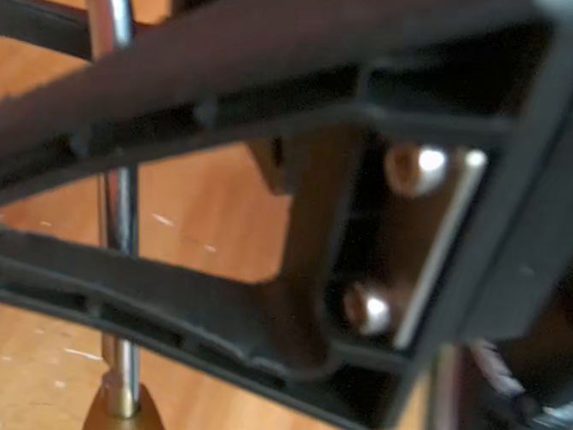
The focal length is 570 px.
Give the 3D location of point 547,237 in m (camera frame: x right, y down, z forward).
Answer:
(0.028, 0.002, 0.076)

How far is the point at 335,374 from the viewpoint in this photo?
9.0 cm

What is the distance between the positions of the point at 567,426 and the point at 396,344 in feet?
1.24

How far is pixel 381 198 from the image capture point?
0.254 ft

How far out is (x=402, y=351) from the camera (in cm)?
8.2

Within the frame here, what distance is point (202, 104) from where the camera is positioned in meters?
0.06

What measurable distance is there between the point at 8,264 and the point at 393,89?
0.05 meters

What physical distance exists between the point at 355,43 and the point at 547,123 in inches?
0.78

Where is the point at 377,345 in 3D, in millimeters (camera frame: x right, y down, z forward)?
(11, 16, 82)

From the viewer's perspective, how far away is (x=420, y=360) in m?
0.08

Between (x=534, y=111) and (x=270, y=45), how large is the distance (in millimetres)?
25

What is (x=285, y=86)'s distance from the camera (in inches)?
2.47

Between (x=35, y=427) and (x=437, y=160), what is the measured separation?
0.22 m

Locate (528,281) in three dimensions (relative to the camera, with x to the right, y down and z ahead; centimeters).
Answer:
(2.7, 0.8, 8.1)

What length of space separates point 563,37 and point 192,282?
5.1cm

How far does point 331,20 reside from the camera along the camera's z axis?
59mm

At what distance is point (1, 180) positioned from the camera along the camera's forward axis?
6.4cm

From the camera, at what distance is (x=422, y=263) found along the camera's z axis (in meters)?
0.07
